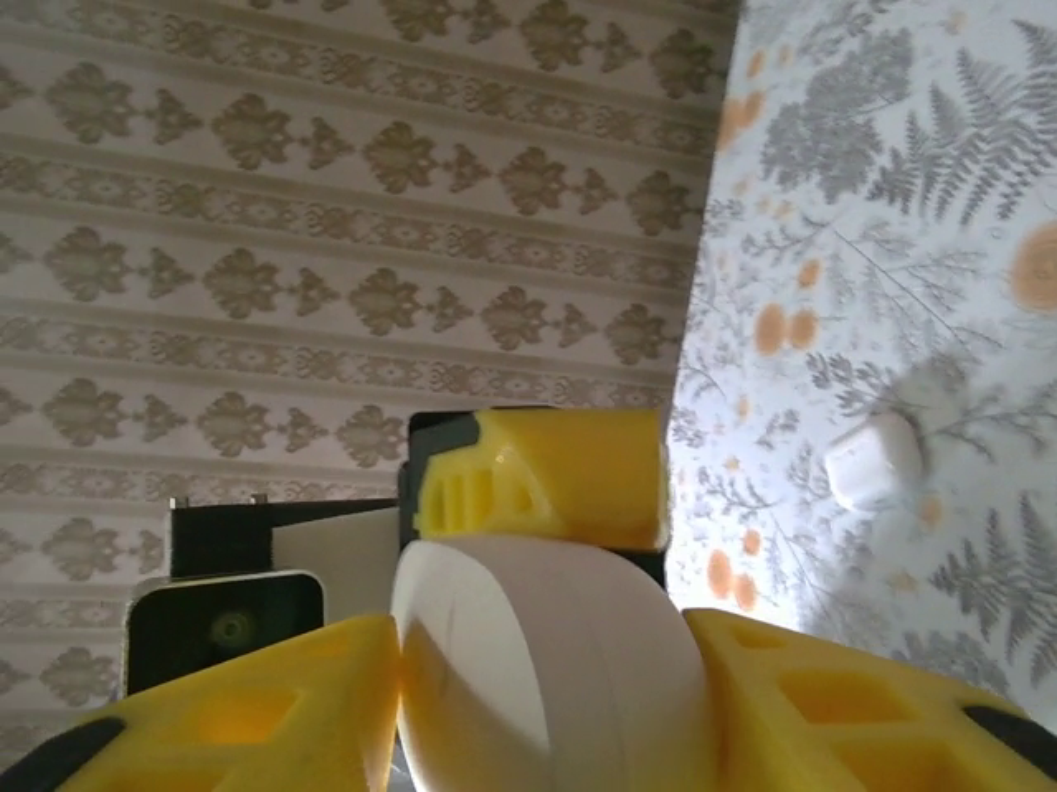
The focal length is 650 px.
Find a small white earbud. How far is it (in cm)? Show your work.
Location: (872, 459)
Endpoints: (831, 490), (916, 436)
Size in pixels = √((916 − 831)² + (490 − 436)²) = 101 px
Real size ≈ 5.6 cm
Depth = focal length × real size / size in pixels = 650 × 5.6 / 101 = 36.0 cm
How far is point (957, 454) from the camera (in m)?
0.322
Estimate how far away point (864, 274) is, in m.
0.398
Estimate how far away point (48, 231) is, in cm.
57.9
